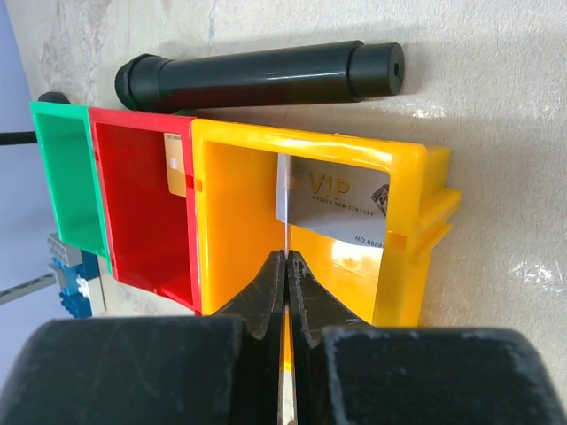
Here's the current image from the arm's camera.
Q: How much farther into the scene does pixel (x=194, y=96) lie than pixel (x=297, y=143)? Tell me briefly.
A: Close to 3.9 inches.
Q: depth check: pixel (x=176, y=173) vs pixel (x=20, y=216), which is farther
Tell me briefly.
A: Pixel (x=20, y=216) is further away.
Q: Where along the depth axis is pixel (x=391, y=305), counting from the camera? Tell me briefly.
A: I'd estimate 5.4 inches.
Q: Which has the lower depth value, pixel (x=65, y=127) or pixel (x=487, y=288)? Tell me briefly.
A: I'd say pixel (x=487, y=288).
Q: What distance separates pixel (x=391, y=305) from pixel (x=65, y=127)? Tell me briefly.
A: ~13.5 inches
